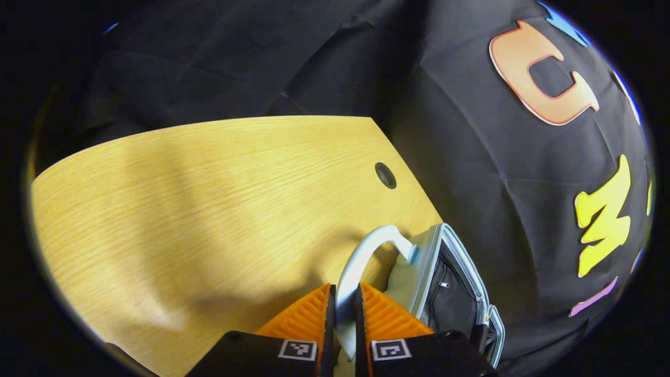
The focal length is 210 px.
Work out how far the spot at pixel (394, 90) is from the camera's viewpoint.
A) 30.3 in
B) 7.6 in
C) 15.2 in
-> C
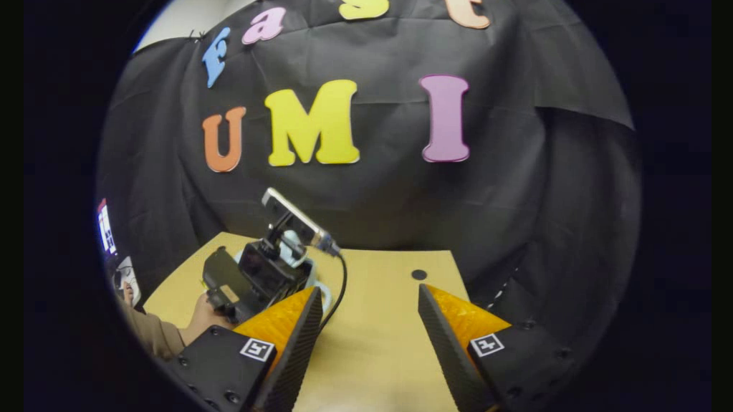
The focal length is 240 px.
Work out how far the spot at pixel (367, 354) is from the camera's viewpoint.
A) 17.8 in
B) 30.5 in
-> A
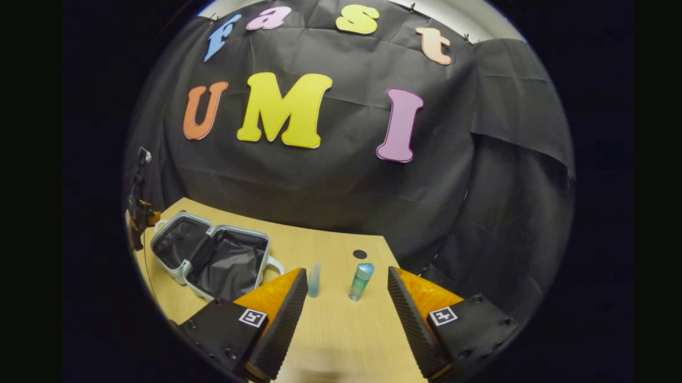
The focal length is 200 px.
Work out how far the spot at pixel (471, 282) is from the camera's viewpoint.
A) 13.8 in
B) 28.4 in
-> B
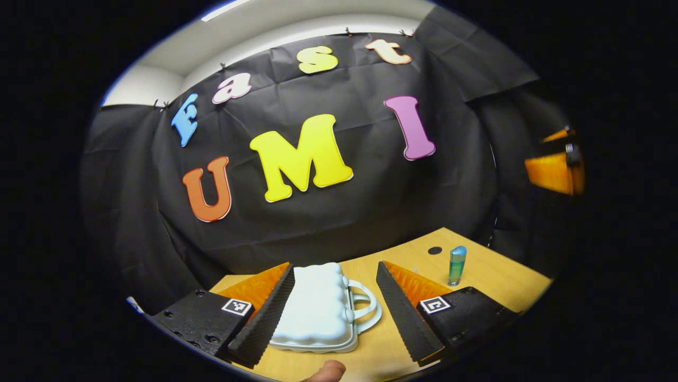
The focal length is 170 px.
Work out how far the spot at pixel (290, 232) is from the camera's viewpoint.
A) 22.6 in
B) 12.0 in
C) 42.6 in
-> A
